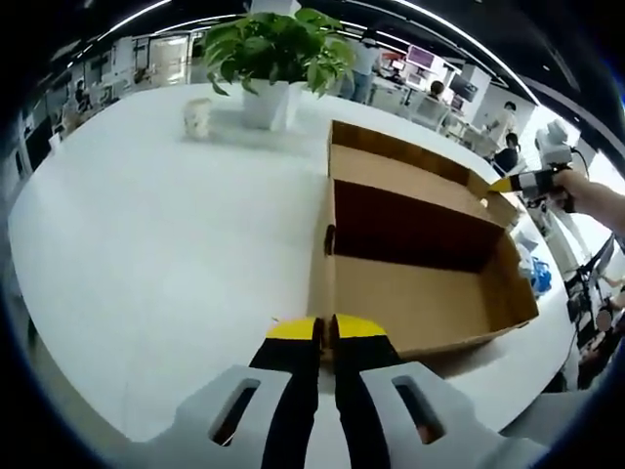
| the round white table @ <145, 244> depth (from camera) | 194 millimeters |
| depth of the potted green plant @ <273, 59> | 297 millimeters |
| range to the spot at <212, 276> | 198 millimeters |
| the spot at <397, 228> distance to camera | 241 millimeters |
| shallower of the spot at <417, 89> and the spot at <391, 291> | the spot at <391, 291> |
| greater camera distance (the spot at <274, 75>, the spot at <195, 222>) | the spot at <274, 75> |
